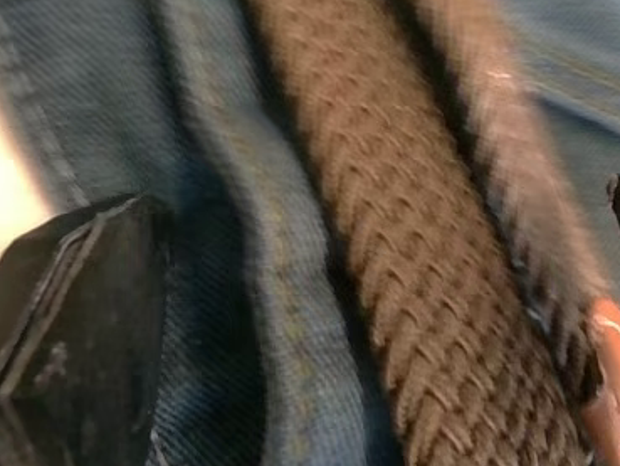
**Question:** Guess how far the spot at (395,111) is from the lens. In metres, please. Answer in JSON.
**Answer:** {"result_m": 0.094}

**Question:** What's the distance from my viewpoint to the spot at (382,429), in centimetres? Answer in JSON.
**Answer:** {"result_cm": 8.6}

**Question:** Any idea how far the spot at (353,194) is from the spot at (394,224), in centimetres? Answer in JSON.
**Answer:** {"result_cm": 0.7}

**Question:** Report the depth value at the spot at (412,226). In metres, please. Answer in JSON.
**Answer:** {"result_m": 0.089}

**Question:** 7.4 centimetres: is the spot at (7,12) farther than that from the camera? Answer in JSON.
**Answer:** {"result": true}

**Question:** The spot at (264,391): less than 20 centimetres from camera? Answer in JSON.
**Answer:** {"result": true}

